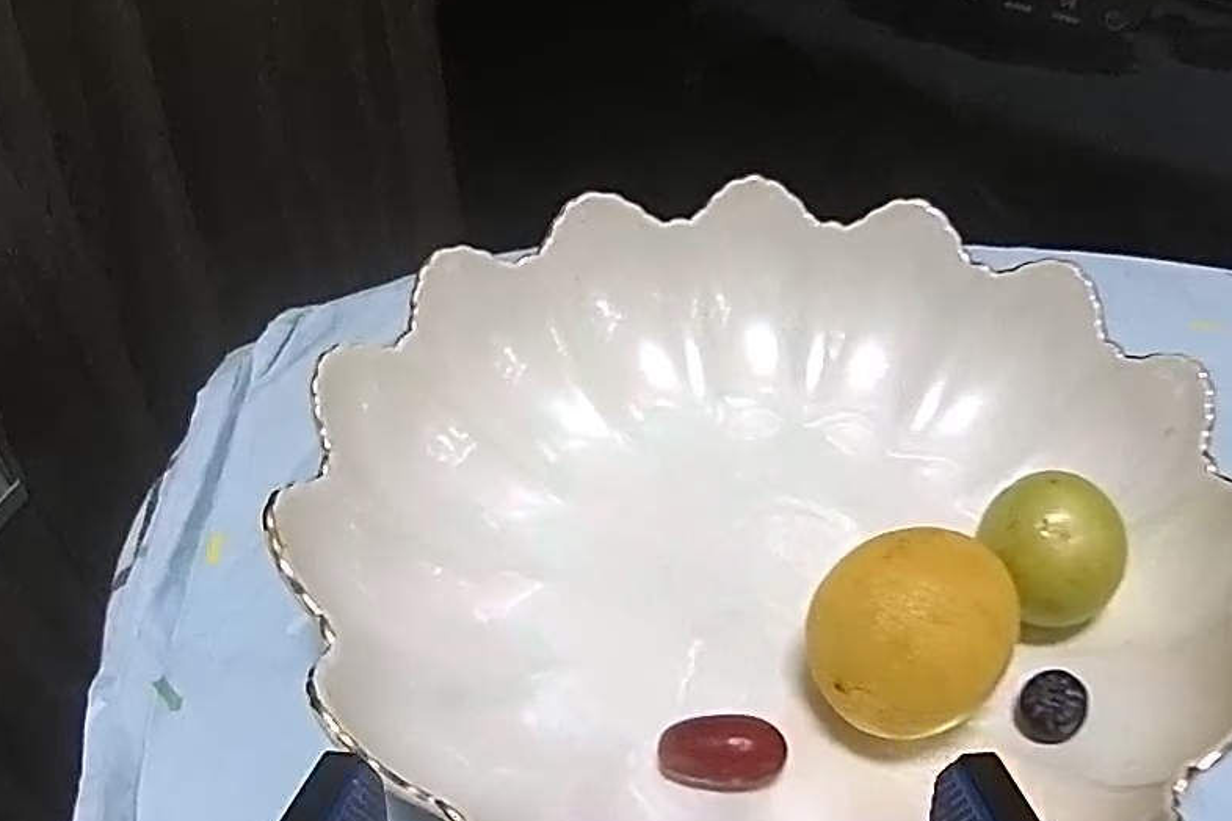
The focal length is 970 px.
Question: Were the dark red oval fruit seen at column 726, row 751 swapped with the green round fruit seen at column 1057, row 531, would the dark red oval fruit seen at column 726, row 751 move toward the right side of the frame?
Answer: yes

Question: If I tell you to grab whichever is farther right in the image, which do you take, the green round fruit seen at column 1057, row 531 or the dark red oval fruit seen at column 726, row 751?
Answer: the green round fruit

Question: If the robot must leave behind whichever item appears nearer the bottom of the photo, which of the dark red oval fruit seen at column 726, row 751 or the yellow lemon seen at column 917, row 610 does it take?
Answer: the yellow lemon

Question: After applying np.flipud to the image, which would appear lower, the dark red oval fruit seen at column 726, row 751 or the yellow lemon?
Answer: the yellow lemon

